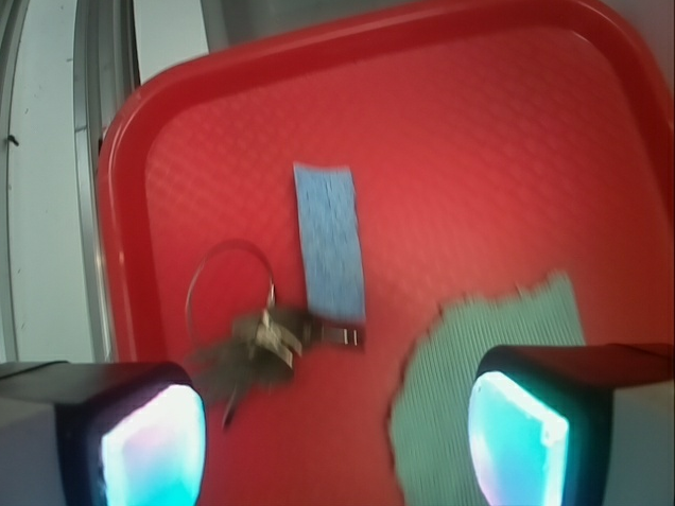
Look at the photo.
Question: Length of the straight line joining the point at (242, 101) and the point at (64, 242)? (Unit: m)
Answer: Approximately 0.124 meters

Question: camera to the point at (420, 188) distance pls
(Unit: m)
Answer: Approximately 0.172 meters

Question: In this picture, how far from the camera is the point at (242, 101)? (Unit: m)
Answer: Approximately 0.181 meters

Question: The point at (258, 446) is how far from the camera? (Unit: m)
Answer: Approximately 0.160 meters

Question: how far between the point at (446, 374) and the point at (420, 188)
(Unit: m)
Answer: Approximately 0.088 meters

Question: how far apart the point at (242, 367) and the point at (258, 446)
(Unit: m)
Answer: Approximately 0.038 meters

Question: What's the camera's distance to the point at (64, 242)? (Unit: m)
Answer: Approximately 0.176 meters

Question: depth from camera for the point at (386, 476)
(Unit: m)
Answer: Approximately 0.156 meters

